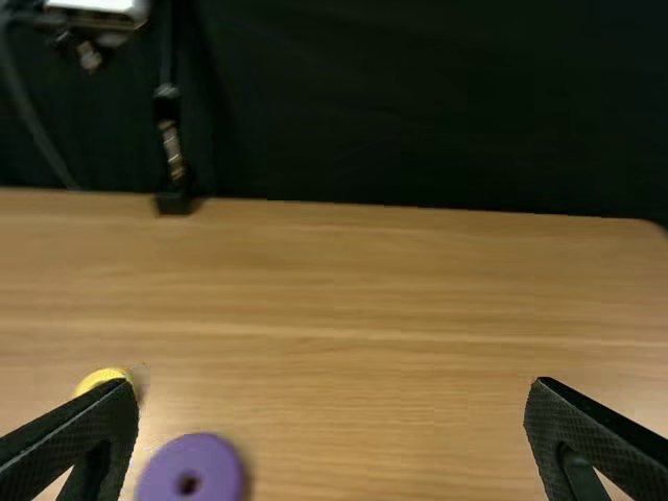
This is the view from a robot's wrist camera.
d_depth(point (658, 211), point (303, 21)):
11.5 cm
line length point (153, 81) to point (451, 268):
48.4 cm
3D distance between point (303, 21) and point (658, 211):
62.4 cm
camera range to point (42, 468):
6.6 cm
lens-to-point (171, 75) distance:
52.9 cm
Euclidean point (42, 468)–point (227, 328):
36.3 cm
